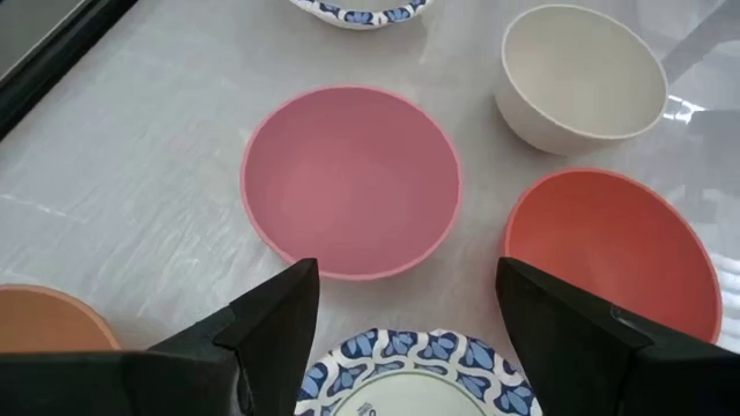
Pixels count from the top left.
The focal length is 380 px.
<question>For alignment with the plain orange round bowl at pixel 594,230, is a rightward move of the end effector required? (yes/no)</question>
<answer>Yes</answer>
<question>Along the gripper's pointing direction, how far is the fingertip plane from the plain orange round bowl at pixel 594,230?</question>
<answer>0.209 meters</answer>
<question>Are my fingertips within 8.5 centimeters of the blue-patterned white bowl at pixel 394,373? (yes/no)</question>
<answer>No</answer>
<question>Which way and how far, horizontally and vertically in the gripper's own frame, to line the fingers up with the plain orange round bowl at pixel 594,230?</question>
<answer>Right 0.187 meters; down 0.074 meters</answer>
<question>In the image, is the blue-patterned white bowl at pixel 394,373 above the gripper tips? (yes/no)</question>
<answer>No</answer>
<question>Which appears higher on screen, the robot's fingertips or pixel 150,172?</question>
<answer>Pixel 150,172</answer>
